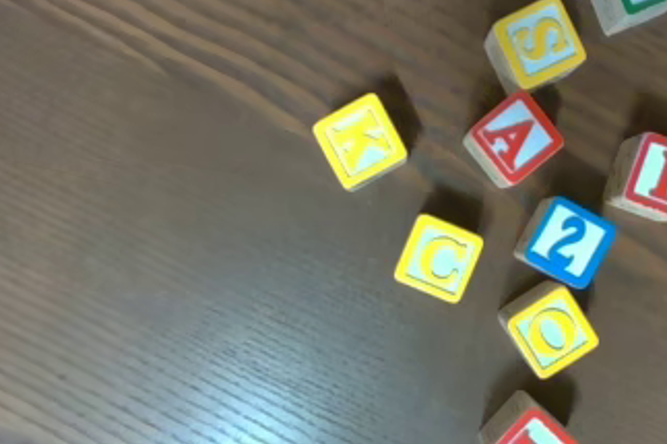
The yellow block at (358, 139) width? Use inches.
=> Close to 1.1 in.
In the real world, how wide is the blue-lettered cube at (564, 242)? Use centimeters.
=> Somewhere near 3.3 cm.
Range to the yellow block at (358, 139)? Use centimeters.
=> Estimated at 27.5 cm.
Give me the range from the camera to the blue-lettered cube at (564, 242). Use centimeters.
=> I'd estimate 27.7 cm.
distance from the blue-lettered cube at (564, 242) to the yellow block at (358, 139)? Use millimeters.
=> roughly 95 mm
